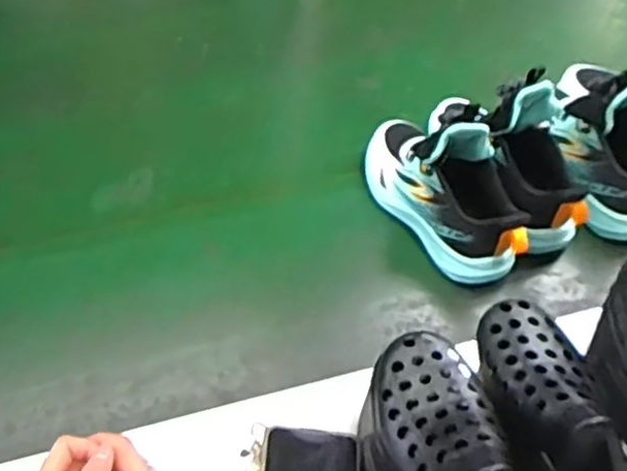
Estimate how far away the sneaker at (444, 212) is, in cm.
66.6
